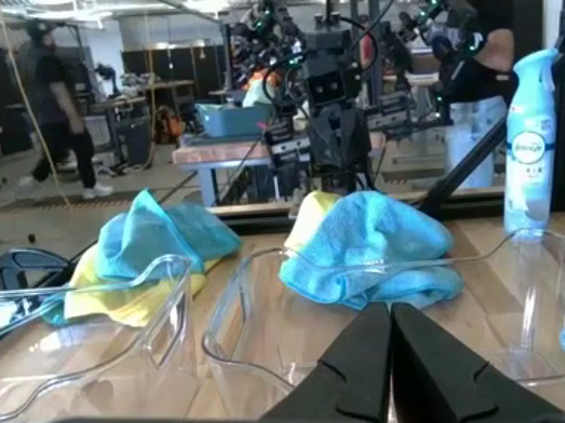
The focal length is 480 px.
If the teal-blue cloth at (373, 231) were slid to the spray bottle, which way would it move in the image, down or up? Up.
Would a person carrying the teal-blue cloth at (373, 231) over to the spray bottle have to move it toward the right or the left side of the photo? Right.
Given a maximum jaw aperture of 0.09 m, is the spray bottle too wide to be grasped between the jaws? No.
